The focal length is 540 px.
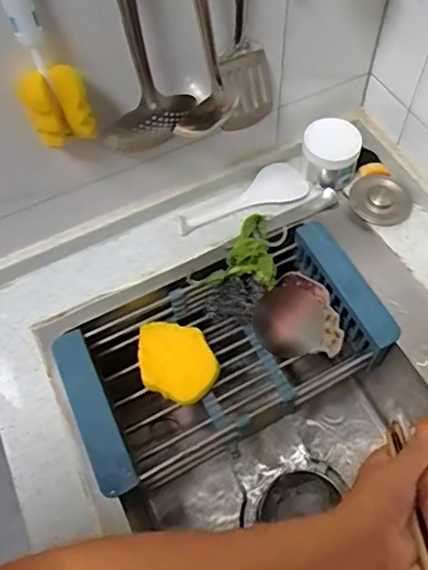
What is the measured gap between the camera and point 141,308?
0.70 m

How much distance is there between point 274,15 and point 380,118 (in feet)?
0.88

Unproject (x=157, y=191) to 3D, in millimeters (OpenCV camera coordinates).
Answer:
(-74, -124, 707)

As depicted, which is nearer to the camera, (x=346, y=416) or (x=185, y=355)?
(x=185, y=355)

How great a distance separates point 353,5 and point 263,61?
5.19 inches

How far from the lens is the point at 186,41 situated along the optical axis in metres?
0.56

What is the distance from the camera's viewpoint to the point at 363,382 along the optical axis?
793 millimetres

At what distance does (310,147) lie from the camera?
2.319 feet

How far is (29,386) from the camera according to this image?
2.083 ft

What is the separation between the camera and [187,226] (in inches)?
28.70

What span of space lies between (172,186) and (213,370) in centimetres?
24.5

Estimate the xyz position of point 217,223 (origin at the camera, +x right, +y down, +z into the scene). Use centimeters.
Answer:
(0.5, -8.5, 73.4)

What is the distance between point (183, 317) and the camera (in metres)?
0.76

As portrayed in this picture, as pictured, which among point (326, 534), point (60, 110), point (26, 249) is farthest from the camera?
point (26, 249)

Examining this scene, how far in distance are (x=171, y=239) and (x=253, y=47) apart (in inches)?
10.66

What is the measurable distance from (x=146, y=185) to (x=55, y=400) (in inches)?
10.88

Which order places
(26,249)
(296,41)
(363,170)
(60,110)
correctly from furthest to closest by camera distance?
(363,170)
(26,249)
(296,41)
(60,110)

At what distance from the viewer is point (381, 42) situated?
667mm

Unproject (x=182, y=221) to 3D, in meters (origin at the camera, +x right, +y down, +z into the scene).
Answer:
(-0.043, -0.087, 0.731)

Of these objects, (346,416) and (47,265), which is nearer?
(47,265)

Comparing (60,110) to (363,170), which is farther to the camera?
(363,170)

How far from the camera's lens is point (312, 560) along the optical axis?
383 mm

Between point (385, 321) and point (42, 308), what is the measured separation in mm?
422
